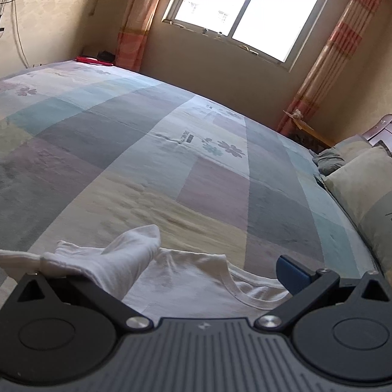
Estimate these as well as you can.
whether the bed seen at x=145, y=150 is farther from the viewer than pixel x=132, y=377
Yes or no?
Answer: yes
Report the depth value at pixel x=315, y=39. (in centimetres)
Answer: 166.0 centimetres
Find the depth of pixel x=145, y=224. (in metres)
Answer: 0.418 metres
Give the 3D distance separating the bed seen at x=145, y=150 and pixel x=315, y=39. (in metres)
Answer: 2.285 metres
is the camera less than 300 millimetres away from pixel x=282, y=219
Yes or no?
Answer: no
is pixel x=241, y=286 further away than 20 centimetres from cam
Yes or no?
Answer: yes
